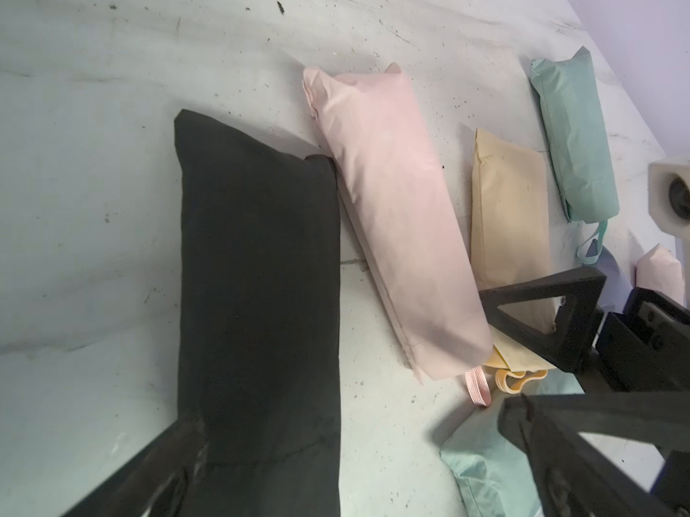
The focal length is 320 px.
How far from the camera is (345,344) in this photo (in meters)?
0.189

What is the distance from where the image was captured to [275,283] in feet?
0.453

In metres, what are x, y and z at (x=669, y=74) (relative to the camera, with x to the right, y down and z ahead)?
(0.554, -0.295, 0.494)

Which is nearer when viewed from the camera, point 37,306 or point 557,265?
point 37,306

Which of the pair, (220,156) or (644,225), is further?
(644,225)

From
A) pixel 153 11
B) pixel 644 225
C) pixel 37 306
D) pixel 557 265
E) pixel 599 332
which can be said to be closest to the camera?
pixel 37 306

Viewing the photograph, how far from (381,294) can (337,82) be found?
11.2 centimetres

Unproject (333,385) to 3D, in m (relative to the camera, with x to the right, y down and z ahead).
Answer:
(-0.004, 0.054, 0.152)

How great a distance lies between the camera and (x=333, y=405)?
0.495ft

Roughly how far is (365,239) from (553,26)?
16.81 inches

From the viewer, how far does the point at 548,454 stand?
83mm

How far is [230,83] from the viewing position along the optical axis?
0.168m

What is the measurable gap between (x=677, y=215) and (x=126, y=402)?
24.7cm

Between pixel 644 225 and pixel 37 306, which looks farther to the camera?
pixel 644 225

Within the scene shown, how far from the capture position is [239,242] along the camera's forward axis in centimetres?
13.5

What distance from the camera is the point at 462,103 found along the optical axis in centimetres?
26.8

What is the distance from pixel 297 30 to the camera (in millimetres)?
191

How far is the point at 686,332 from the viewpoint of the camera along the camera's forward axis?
13.5 cm

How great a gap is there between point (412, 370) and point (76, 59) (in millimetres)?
223

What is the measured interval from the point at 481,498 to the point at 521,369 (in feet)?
0.262

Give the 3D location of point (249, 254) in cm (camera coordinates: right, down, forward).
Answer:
(-3.8, -0.2, 13.5)

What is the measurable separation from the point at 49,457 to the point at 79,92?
128 millimetres

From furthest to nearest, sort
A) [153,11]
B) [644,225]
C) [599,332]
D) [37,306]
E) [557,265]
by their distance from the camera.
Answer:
1. [644,225]
2. [557,265]
3. [599,332]
4. [153,11]
5. [37,306]
